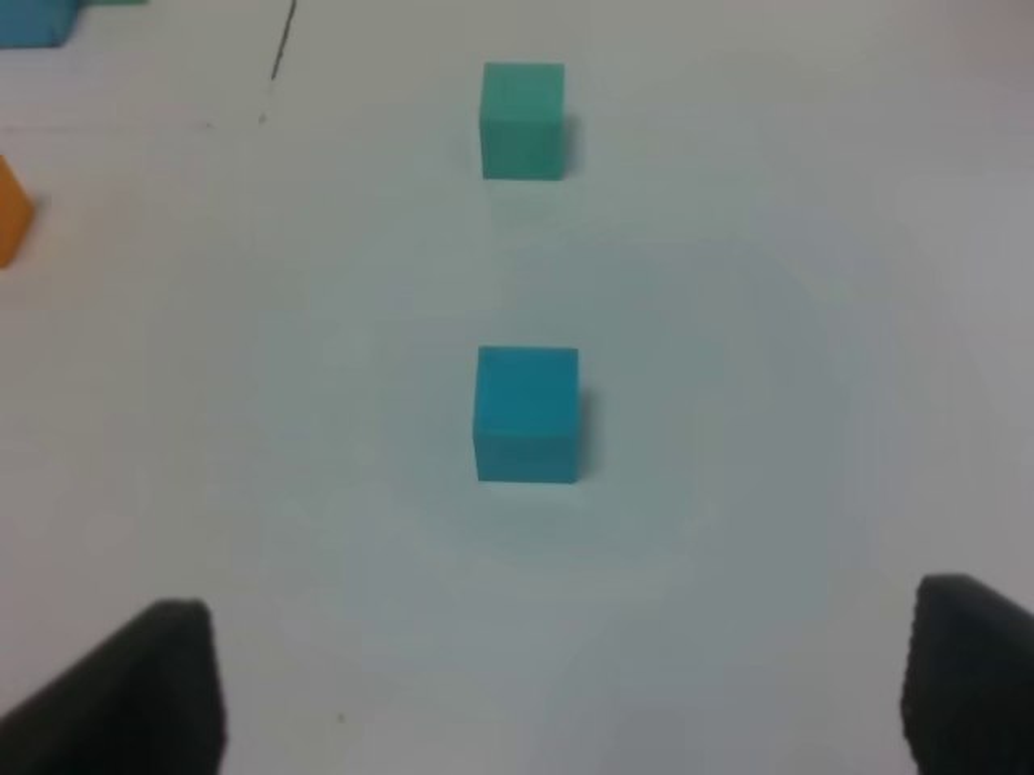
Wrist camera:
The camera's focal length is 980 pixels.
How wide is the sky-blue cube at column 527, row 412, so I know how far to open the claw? ~1.6 in
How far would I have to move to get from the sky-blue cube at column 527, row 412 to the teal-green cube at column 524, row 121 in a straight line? ~6.7 in
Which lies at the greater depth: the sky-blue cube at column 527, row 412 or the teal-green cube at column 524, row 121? The teal-green cube
